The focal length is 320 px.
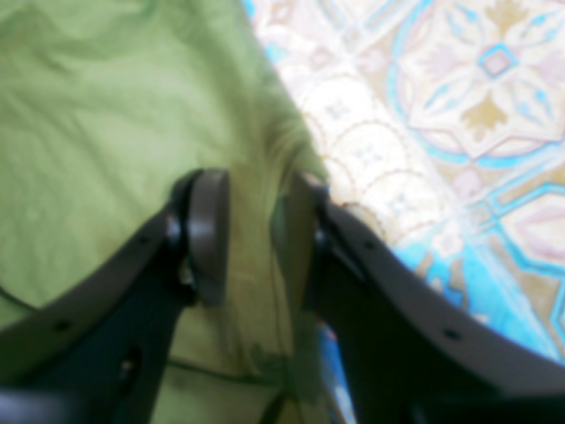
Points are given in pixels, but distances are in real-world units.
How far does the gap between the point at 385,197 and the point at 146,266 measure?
12.1 cm

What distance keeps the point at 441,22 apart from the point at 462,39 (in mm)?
12

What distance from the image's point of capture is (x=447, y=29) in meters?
0.152

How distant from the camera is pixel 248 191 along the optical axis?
0.530ft

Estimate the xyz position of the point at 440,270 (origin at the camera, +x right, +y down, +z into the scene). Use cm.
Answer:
(7.2, 2.7, 15.6)

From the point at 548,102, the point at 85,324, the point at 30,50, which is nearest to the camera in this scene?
the point at 85,324

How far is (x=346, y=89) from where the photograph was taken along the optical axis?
0.163 m

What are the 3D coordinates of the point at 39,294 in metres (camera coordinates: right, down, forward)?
(-0.158, 0.054, 0.195)

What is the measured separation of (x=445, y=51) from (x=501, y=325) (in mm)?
124

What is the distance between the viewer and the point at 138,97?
0.174 meters

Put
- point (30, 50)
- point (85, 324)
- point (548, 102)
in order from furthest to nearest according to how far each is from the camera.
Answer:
point (30, 50)
point (548, 102)
point (85, 324)

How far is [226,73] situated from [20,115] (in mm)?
146

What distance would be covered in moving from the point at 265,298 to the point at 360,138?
0.301ft

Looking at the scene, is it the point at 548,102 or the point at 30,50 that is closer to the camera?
the point at 548,102

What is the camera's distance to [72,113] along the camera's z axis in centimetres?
18.3

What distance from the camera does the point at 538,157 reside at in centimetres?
14.5

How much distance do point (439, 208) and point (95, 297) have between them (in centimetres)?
14.5

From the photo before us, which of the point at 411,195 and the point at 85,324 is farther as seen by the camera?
the point at 411,195

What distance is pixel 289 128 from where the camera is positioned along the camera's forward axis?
0.163 meters

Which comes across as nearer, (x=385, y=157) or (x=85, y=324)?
(x=85, y=324)

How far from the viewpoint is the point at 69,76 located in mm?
182

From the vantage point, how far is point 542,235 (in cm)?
14.6

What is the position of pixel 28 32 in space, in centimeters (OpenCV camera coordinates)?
(-15.9, -11.3, 18.7)
